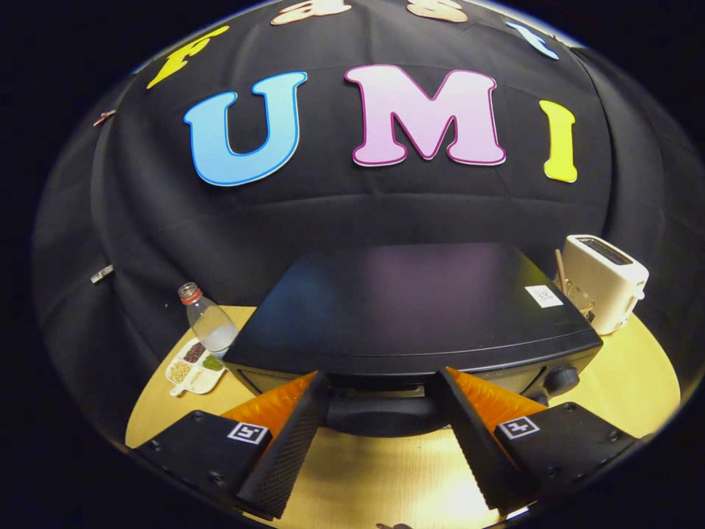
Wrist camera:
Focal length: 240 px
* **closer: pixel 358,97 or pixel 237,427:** pixel 237,427
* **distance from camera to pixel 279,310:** 221 millimetres
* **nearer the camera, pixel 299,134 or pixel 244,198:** pixel 299,134
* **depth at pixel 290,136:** 455 millimetres
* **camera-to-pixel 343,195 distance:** 529 millimetres
